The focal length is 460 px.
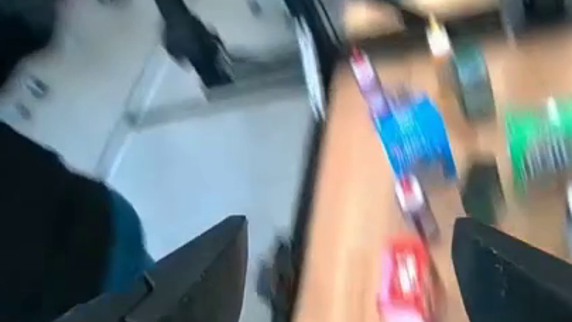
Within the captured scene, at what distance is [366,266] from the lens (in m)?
0.583

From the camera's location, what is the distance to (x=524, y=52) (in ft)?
2.217

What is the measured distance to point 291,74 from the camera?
2.845ft

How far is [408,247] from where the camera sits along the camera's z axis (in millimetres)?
435

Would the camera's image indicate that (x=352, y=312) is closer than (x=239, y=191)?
Yes

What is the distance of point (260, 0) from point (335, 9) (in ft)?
6.105

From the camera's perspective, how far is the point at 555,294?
66 millimetres

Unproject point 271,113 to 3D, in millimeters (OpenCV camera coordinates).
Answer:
(-64, -226, 2202)

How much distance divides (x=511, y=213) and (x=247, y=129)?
68.65 inches

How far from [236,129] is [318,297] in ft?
5.611

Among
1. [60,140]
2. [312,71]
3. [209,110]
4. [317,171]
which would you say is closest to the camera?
[317,171]

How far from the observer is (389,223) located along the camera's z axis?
1.985 feet

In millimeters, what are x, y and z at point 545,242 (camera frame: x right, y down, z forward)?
(295, 92, 503)

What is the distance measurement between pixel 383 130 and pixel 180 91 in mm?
2291

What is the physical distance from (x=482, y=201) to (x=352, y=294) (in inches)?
7.81

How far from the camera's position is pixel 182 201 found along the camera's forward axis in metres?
2.101

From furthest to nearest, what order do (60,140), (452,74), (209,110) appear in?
(60,140) > (209,110) > (452,74)

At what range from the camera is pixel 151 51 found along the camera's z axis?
313.9cm

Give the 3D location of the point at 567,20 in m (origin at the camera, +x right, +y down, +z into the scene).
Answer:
(0.423, -0.212, 0.663)

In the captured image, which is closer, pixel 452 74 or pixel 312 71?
pixel 452 74

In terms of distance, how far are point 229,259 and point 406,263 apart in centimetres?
36.8

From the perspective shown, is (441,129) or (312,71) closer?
(441,129)

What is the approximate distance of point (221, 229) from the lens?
99 millimetres
